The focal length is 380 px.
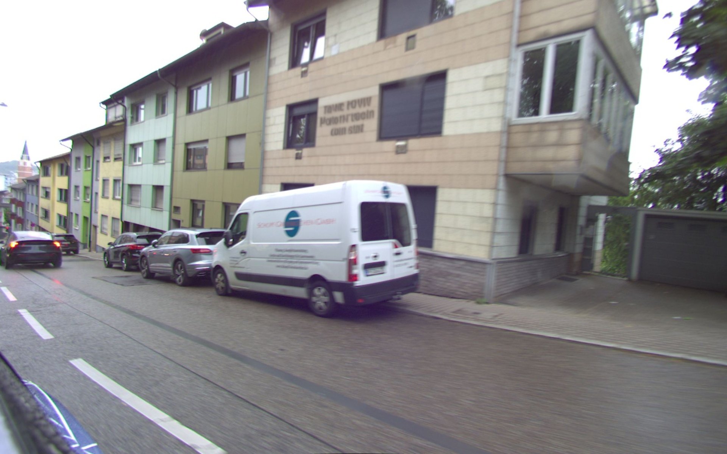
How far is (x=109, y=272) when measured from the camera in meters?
15.8

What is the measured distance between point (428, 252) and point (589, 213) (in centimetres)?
758

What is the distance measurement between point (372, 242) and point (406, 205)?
129 centimetres

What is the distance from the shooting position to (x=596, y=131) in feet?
25.1

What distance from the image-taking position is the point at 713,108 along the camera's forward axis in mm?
6261

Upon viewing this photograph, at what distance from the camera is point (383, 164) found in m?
10.2

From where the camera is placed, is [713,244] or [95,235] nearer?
[713,244]

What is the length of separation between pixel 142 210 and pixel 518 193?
2250 cm

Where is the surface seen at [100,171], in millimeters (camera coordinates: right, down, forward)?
(-20758, -4275, 30456)

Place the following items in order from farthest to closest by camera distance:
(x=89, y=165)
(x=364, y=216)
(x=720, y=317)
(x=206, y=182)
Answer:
(x=89, y=165), (x=206, y=182), (x=720, y=317), (x=364, y=216)

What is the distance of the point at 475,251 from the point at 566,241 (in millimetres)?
5606

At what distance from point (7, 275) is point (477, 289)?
16752mm

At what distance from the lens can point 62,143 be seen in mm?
37138

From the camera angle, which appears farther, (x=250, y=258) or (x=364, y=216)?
(x=250, y=258)

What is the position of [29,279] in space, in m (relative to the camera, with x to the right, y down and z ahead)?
(-10.93, 1.74, 12.59)

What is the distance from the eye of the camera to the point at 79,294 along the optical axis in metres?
9.35

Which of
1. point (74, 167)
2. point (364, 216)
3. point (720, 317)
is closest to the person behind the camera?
point (364, 216)

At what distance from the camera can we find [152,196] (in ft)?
73.3

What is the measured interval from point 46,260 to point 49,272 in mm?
690

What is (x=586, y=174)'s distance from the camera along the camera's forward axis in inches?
294

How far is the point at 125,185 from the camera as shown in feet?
84.3

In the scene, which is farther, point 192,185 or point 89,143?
point 89,143

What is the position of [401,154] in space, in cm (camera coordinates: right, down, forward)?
(112, -181, 978)
